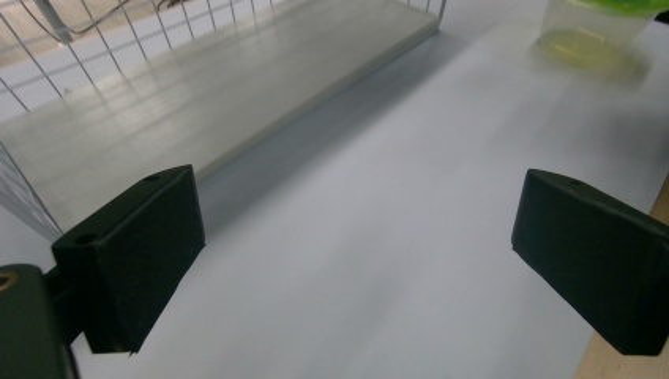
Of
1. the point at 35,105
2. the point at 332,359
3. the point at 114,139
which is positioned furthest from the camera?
the point at 35,105

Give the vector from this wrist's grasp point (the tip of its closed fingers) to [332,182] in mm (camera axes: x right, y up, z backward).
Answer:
(-12, 7, -136)

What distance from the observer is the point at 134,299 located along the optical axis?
2.61 inches

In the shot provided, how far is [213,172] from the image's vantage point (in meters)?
0.241

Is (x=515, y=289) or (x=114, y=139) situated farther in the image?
(x=114, y=139)

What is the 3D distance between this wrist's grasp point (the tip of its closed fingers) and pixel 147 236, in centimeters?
6.4

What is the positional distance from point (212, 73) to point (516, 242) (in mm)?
286

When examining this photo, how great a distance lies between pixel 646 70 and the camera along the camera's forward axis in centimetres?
34.6

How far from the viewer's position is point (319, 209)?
9.15 inches

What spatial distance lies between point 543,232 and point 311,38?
0.311 metres

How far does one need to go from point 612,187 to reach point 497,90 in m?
0.125

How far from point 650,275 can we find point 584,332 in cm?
16.0

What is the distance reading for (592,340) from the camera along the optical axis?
0.610 feet

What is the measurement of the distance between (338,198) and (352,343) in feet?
0.314

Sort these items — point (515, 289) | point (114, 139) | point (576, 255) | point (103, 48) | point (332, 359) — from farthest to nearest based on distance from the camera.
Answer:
point (103, 48) > point (114, 139) > point (515, 289) > point (332, 359) > point (576, 255)

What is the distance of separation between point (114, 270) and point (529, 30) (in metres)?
0.463

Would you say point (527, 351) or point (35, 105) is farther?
point (35, 105)

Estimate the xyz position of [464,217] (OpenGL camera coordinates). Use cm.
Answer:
(8.8, -1.8, -23.1)

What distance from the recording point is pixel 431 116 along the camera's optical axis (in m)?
0.294

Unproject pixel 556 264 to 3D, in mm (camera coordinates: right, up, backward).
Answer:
(53, -18, -82)

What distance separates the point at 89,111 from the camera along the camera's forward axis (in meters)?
0.268

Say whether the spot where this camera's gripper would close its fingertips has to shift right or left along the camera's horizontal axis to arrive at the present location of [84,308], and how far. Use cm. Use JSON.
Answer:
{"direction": "left", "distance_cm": 5.5}

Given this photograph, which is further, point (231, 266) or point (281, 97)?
point (281, 97)

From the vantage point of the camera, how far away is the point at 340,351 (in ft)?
0.582

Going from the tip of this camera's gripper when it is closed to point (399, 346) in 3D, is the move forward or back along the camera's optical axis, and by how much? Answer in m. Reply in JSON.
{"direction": "forward", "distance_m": 0.068}

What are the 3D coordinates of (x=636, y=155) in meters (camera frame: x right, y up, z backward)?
(0.241, 0.027, -0.272)

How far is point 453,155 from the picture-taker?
0.266 meters
